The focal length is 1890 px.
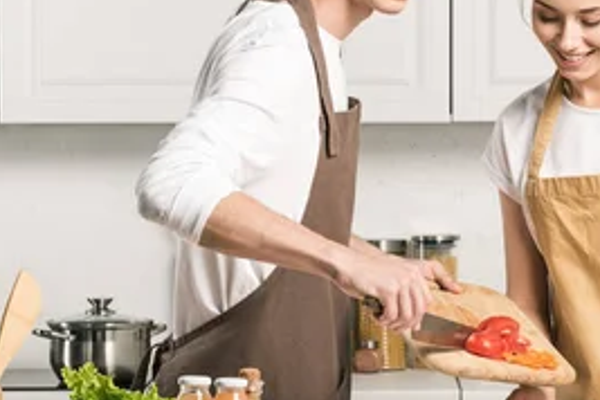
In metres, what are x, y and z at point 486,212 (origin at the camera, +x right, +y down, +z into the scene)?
(0.47, 0.03, 4.79)

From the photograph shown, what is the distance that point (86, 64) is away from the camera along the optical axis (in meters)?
4.43

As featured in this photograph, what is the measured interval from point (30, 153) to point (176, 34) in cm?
65

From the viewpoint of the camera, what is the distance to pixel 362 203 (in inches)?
189

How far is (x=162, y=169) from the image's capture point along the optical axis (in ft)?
8.48

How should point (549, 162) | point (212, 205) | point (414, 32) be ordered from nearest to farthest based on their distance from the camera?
1. point (212, 205)
2. point (549, 162)
3. point (414, 32)

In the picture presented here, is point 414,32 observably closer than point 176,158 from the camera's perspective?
No

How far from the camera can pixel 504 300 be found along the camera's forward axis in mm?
2867

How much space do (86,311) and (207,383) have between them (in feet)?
7.71

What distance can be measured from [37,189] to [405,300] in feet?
8.08

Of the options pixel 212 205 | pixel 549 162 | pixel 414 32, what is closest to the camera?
pixel 212 205

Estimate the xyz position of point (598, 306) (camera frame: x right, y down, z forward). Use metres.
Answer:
(0.49, 0.18, 3.09)

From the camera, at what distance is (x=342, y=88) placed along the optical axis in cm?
306

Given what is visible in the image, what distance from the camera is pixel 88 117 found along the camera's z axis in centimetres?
443

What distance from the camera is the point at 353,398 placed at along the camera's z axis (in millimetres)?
4135

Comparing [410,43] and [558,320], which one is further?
[410,43]

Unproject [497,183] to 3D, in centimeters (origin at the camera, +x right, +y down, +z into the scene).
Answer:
(33, -3, 319)

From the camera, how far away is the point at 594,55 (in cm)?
290

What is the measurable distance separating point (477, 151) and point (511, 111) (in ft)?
5.33

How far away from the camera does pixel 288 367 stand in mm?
3015

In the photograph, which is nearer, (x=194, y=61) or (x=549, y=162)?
(x=549, y=162)

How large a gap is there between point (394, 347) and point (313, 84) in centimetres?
168

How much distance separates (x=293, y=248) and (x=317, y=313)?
48cm
